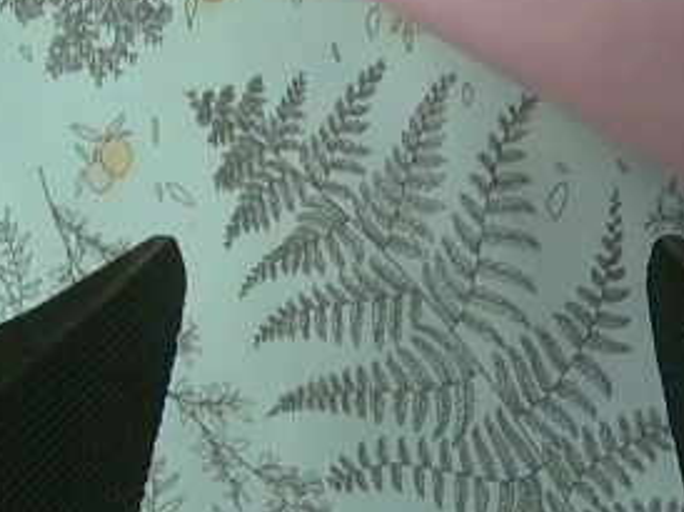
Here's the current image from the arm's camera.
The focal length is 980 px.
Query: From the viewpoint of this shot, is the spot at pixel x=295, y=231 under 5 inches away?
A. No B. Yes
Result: A
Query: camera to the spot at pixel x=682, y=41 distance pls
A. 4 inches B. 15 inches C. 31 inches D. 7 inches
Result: D
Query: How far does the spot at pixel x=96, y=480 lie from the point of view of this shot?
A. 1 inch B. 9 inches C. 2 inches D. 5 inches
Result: D
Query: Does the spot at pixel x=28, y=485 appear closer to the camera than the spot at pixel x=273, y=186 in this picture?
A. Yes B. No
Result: A
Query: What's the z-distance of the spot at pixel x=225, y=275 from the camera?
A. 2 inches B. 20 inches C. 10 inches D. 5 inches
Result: C
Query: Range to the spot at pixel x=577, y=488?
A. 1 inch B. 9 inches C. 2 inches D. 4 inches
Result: B
